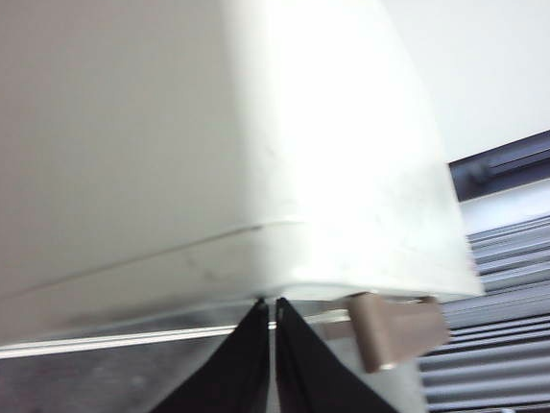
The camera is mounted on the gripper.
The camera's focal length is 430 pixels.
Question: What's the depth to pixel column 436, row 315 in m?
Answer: 0.249 m

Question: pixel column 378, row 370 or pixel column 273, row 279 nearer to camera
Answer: pixel column 273, row 279

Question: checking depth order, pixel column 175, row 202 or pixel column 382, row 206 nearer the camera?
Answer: pixel column 175, row 202

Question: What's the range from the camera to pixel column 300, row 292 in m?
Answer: 0.113 m

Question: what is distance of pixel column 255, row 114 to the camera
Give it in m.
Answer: 0.104 m

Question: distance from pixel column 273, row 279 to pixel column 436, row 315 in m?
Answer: 0.185 m

